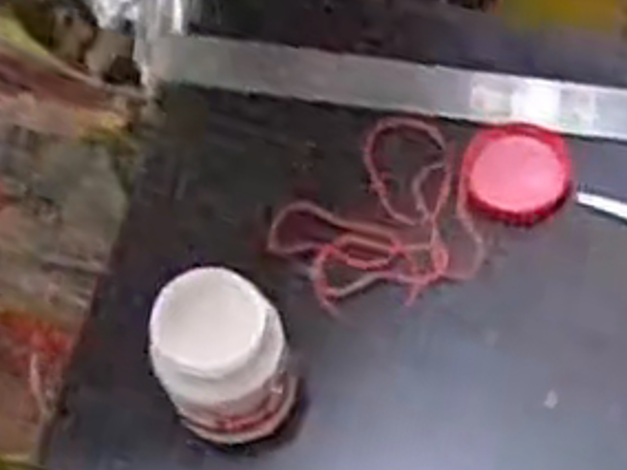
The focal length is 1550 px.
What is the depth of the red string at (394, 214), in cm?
78.4
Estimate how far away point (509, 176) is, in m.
0.78
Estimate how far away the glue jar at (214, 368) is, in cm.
70.0
